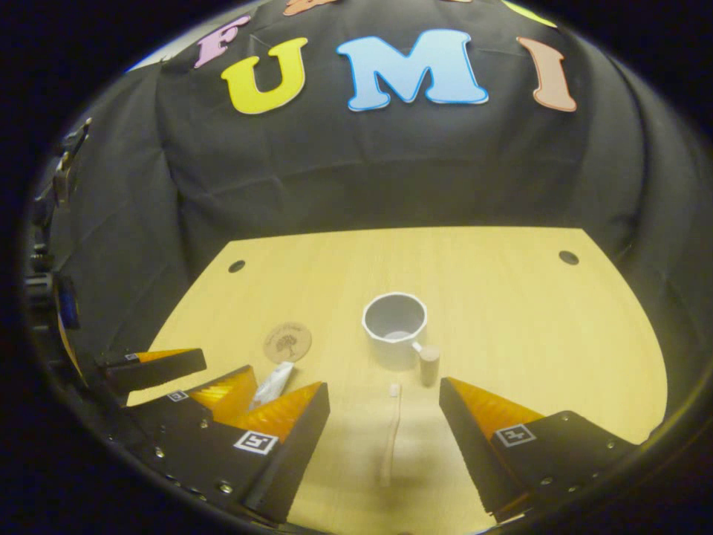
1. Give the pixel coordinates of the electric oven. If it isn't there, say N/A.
N/A
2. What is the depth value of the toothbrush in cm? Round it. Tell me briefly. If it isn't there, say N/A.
22 centimeters, roughly.
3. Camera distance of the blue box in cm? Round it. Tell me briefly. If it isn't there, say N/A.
N/A
